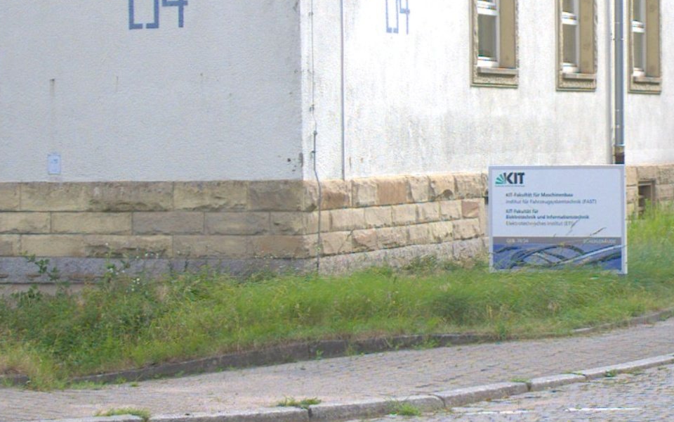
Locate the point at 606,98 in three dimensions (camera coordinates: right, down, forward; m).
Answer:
(3.46, -1.43, 30.69)

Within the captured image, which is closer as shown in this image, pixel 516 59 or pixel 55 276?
pixel 55 276

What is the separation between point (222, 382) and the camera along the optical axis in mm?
16424

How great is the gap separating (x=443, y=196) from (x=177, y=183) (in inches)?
130

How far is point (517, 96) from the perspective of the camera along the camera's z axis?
91.0ft

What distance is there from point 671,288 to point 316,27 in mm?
4256

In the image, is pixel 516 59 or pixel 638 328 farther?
pixel 516 59

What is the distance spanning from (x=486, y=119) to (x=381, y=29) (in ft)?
9.92

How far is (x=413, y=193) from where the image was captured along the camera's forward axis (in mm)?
24918

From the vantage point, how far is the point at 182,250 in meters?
23.6

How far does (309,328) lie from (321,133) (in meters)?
3.76

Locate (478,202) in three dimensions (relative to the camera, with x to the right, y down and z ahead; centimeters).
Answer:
(157, -10, 2664)

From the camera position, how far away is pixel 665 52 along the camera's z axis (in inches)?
1325

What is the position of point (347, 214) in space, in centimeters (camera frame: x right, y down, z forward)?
(10, 4, 2350)

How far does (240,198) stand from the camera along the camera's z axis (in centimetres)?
2332

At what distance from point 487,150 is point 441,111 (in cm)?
139

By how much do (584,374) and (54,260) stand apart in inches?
324

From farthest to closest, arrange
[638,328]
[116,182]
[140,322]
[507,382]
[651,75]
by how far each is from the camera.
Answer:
[651,75] > [116,182] > [140,322] > [638,328] > [507,382]

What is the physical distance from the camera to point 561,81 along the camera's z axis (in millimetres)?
29122

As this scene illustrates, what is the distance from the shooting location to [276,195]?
23.2 meters

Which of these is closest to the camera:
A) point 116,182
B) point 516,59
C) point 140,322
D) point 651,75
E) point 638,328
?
point 638,328

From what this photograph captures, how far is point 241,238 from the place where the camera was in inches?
919

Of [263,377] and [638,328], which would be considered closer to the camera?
[263,377]
